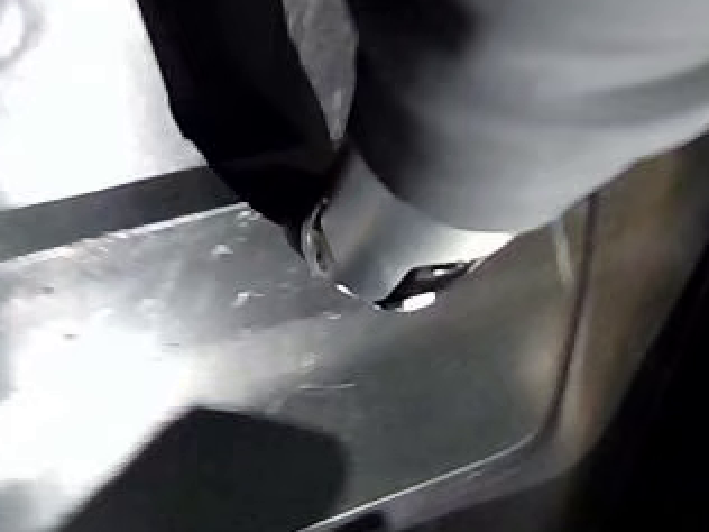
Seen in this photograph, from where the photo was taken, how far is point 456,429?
0.168 meters

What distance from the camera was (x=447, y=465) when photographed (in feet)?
0.556

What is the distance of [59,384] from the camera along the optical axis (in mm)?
112

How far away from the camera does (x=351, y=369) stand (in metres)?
0.143

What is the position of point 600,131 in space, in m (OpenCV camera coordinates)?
(0.026, -0.015, 0.075)

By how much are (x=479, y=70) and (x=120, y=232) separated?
0.067 meters

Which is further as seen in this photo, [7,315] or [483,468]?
[483,468]

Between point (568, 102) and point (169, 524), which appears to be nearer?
point (568, 102)

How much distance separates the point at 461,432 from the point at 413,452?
14 millimetres

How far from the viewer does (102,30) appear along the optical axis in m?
0.096

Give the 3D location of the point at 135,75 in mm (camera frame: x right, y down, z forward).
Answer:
(-34, -30, 100)

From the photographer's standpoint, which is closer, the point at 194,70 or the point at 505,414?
the point at 194,70

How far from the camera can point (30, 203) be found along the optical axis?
0.099m

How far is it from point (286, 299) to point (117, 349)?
0.032 metres

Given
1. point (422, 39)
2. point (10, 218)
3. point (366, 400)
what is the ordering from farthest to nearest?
point (366, 400) > point (10, 218) > point (422, 39)

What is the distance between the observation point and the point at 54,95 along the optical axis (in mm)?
95

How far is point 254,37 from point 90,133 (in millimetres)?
31

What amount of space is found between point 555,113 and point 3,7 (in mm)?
74

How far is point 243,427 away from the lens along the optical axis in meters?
0.134

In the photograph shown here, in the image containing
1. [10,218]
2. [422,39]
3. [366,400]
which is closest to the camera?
[422,39]

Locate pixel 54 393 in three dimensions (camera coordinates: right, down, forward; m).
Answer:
(-0.051, 0.022, 0.112)

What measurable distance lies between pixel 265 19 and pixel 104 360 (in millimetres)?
64

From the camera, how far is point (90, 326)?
111mm
